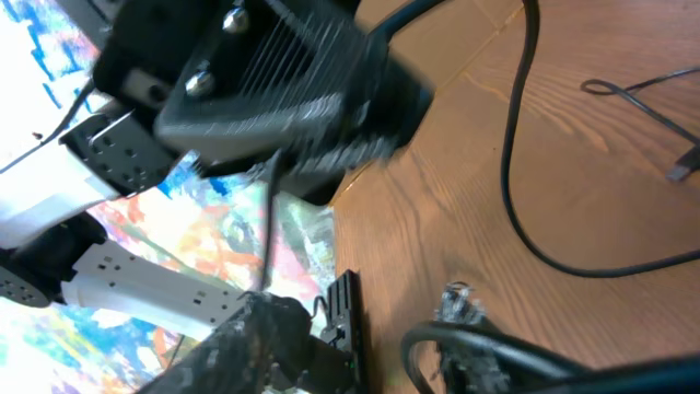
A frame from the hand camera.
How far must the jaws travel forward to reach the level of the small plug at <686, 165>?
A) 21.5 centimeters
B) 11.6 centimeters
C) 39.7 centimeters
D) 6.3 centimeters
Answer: A
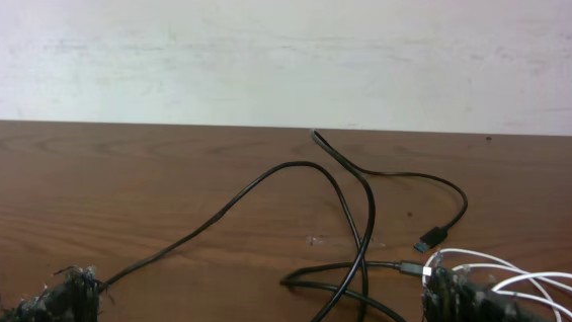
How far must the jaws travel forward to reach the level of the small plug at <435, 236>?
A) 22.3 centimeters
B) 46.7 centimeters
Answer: A
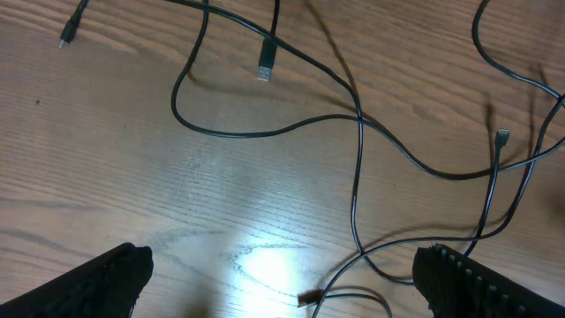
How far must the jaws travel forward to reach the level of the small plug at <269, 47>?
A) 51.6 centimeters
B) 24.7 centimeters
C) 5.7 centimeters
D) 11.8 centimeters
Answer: B
